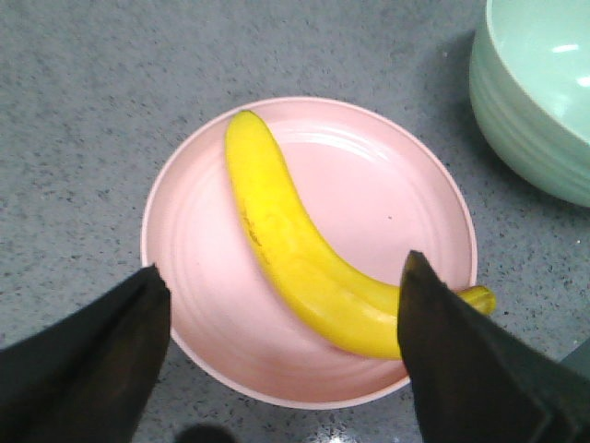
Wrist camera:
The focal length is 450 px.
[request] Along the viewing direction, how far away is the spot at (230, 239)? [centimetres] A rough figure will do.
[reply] Roughly 28 centimetres.
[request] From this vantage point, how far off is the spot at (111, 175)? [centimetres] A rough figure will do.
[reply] 30 centimetres, roughly.
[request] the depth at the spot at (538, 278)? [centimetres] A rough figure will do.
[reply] It's 30 centimetres away.
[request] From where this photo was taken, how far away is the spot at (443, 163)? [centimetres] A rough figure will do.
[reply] Somewhere near 33 centimetres.
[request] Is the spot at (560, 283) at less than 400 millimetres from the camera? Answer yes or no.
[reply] yes
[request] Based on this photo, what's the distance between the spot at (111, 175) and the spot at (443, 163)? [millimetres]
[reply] Looks like 232 millimetres.
